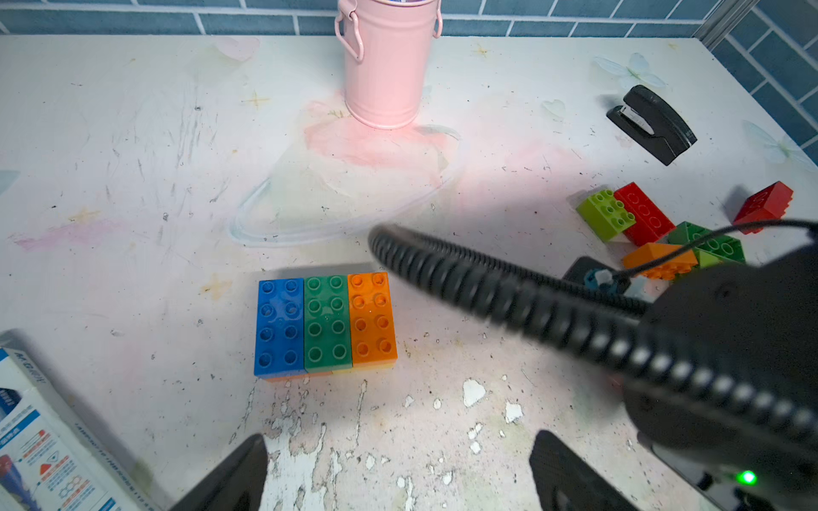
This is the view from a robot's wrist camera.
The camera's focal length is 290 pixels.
To push the blue brick @ (279, 313) out of the shot without it ever being centred, should the camera turn left or right? Return JSON.
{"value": "right"}
Which side of the image centre is crowded by the blue brick @ (279, 313), left or right? Return JSON.
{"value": "left"}
